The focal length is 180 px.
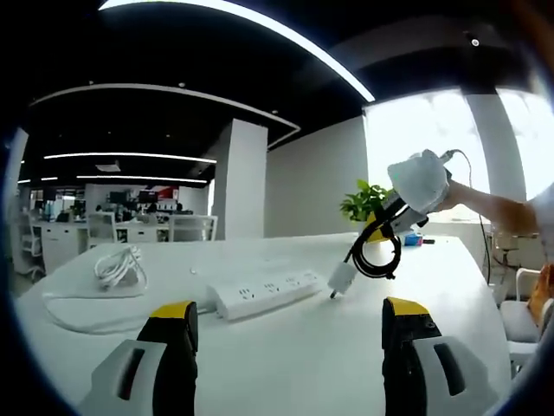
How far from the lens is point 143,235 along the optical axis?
5.398 feet

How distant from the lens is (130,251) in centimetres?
29.0

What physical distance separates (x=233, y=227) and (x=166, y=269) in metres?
2.32

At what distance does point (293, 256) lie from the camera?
2.048 ft

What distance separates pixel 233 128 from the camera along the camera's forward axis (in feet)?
8.47

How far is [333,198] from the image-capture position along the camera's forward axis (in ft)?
9.02

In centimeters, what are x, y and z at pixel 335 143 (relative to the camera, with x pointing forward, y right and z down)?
(272.3, 81.0, -120.0)

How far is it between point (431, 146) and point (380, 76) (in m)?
1.14

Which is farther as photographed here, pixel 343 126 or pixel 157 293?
pixel 343 126

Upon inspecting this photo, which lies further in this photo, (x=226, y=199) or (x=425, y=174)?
(x=226, y=199)

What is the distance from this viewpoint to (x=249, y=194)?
2.81 metres

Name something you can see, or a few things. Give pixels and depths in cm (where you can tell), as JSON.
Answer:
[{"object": "charger", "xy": [341, 279], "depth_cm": 28.5}, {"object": "white desk", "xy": [347, 347], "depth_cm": 16.2}, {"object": "bundled white cable", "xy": [119, 268]}, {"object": "white power strip", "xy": [264, 292], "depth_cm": 26.2}, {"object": "potted green plant", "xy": [363, 204], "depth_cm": 94.6}]

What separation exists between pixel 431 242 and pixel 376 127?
6.880ft

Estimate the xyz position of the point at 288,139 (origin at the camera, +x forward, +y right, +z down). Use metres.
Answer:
(3.443, 0.065, -1.573)

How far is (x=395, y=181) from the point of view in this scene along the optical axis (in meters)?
0.20

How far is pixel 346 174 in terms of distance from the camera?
8.482ft

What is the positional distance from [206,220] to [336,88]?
2.44 metres

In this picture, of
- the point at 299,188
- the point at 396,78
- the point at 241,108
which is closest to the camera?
the point at 396,78
